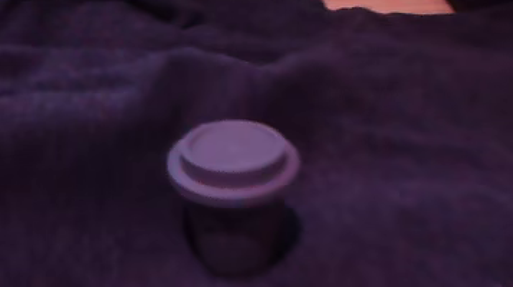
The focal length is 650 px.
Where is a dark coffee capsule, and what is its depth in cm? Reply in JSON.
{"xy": [232, 194], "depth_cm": 16.9}
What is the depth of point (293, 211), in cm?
21.4
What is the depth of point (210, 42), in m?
0.284
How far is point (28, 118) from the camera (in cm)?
19.2
